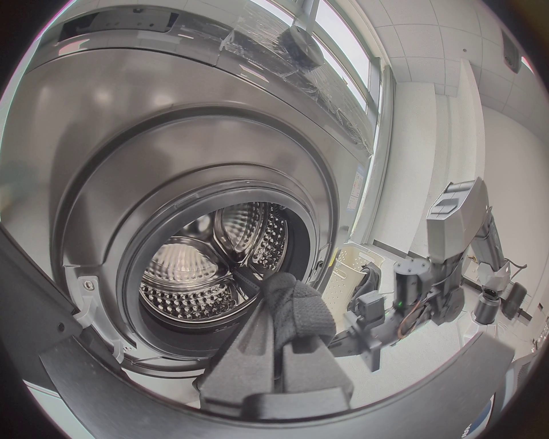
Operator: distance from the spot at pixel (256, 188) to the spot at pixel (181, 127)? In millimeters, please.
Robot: ~90 mm
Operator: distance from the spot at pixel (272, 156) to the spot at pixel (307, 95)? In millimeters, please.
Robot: ~87 mm
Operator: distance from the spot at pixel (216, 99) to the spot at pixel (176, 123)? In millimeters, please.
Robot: ~37 mm
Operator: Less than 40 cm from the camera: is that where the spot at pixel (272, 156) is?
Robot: yes
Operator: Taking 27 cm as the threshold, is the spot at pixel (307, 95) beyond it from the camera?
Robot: no
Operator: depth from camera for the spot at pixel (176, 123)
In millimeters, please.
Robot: The spot at pixel (176, 123) sits about 87 mm away.
